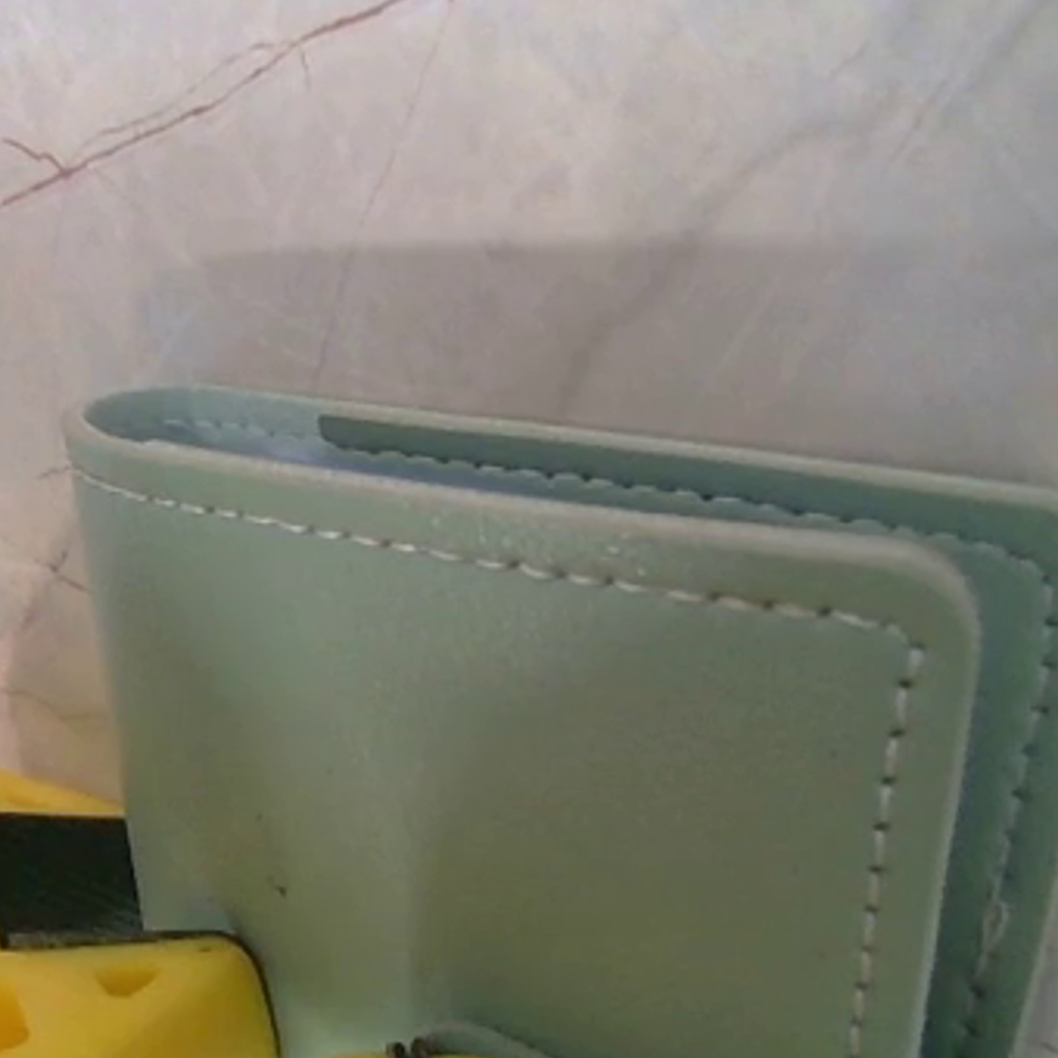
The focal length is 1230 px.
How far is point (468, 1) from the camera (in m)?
0.08
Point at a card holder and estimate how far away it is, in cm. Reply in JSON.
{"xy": [639, 770], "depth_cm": 7.4}
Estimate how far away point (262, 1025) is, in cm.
10.7
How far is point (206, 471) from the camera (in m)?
0.09
